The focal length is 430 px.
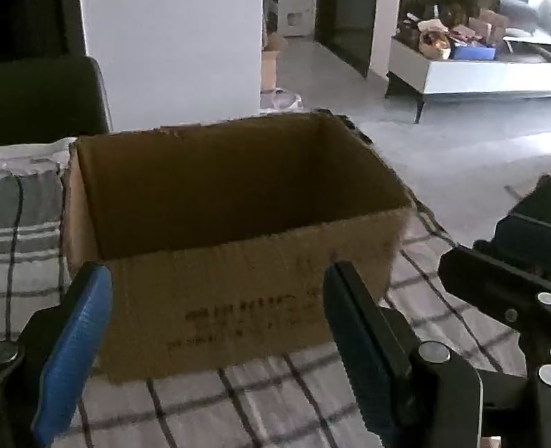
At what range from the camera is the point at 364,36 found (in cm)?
279.8

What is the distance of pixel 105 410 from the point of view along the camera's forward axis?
0.30 metres

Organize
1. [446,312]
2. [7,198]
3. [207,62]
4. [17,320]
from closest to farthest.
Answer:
1. [17,320]
2. [446,312]
3. [7,198]
4. [207,62]

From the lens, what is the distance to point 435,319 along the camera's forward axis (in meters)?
0.40

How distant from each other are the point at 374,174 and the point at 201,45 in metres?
1.17

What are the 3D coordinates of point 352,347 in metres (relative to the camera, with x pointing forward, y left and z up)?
(0.097, -0.018, -0.029)

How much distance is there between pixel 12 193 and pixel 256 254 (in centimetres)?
41.1

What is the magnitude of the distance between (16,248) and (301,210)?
0.32 metres

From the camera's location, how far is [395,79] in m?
2.44

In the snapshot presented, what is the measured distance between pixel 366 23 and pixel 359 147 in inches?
109.19

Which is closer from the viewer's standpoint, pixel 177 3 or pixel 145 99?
pixel 177 3

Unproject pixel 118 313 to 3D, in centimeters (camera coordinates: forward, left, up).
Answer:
(25.9, 9.8, -5.9)

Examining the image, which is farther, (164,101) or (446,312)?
(164,101)

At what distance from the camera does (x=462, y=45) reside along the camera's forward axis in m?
2.06

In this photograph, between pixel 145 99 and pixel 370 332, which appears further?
pixel 145 99

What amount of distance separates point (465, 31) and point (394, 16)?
0.45 meters

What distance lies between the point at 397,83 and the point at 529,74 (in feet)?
3.16

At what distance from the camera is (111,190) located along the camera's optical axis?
1.176 ft

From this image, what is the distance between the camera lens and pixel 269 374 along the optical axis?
347 millimetres

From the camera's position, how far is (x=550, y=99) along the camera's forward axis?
2.90 m

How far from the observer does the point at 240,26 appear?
1.32m

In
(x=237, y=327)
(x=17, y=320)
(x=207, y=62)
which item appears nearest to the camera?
(x=237, y=327)

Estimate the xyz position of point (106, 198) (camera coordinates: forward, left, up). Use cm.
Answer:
(36.2, 14.9, 2.1)
